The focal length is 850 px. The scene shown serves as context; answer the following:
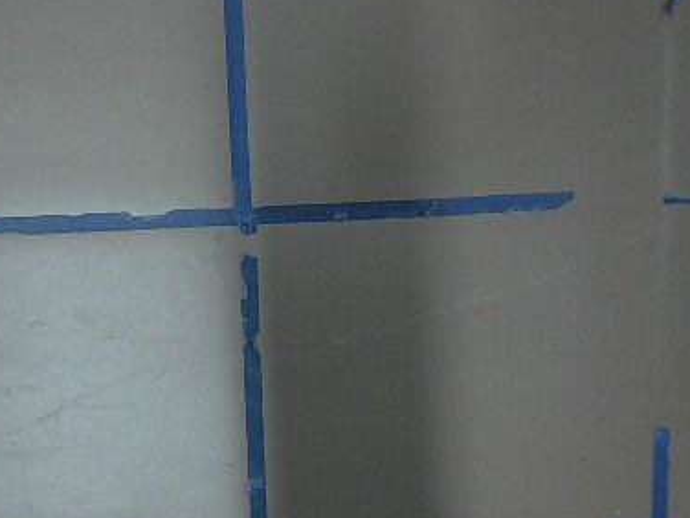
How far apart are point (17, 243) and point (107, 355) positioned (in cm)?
8.0

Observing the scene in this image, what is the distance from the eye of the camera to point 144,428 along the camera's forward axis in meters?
0.482

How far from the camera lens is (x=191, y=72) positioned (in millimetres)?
456

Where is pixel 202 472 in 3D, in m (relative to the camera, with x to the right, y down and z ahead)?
(-0.083, 0.124, 0.491)

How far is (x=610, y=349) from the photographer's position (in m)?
0.514

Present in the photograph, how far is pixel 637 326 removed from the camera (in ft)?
1.686

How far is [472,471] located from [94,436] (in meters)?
0.222

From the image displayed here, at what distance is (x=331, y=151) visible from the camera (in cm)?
47.3

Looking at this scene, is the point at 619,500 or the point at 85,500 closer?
the point at 85,500

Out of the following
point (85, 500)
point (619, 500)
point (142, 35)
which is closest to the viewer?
point (142, 35)

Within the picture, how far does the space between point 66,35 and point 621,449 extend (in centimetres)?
39.8

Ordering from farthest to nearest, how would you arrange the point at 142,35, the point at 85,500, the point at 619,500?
the point at 619,500 → the point at 85,500 → the point at 142,35

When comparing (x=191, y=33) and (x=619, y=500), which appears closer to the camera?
(x=191, y=33)

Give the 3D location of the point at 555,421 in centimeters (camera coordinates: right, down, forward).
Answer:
(12.3, 9.6, 51.6)

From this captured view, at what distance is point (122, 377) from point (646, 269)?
1.012 ft

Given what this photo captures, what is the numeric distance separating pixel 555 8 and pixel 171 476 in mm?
341

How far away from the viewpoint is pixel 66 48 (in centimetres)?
44.5

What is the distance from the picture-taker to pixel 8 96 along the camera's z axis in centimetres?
44.4

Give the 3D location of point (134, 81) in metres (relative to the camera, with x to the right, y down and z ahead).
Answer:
(-0.114, -0.096, 0.453)

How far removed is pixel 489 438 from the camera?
512mm

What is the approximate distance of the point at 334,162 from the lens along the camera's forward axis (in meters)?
0.475

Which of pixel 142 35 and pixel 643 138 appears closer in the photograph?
pixel 142 35

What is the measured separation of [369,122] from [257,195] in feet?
0.244
